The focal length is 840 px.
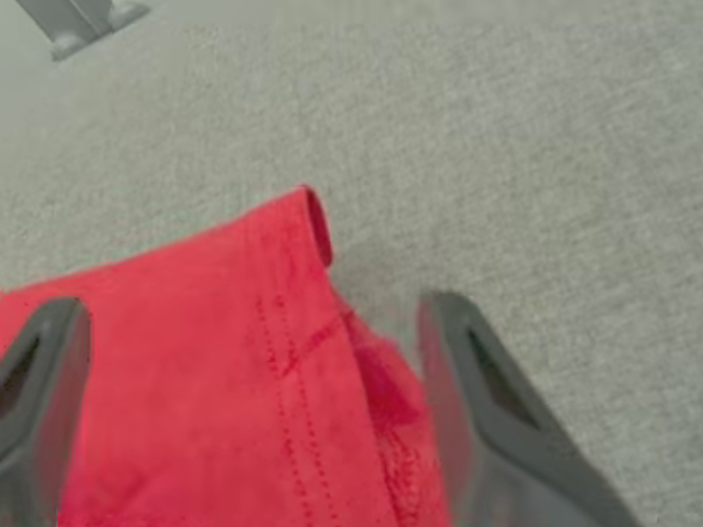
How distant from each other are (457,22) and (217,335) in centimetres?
15.1

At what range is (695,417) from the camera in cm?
18.5

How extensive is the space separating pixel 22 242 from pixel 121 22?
0.499 meters

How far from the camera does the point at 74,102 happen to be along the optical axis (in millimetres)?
387

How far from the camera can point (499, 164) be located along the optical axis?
245 millimetres

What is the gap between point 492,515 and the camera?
8.7 centimetres

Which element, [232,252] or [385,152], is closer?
[232,252]

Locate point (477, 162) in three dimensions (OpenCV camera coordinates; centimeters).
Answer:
(3.6, -2.9, 24.9)

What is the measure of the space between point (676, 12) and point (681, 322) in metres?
0.103

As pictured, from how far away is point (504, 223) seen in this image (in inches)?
9.13

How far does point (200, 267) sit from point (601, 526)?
14.9 cm

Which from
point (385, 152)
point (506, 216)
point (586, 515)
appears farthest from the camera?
point (385, 152)

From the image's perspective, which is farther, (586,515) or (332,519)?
(332,519)

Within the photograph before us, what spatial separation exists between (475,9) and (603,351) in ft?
0.464

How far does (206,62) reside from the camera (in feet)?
1.153

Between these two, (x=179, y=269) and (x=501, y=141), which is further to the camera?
(x=501, y=141)

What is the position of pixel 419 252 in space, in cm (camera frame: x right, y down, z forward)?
(1.9, -0.3, 23.7)

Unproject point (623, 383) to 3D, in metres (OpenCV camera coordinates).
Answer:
(0.059, 0.026, 0.195)

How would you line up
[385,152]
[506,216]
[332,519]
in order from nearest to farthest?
[332,519] → [506,216] → [385,152]

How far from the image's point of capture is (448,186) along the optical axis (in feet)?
0.814

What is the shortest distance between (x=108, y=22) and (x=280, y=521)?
68.5 centimetres

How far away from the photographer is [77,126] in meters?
0.367

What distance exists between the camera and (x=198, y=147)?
31.1 centimetres
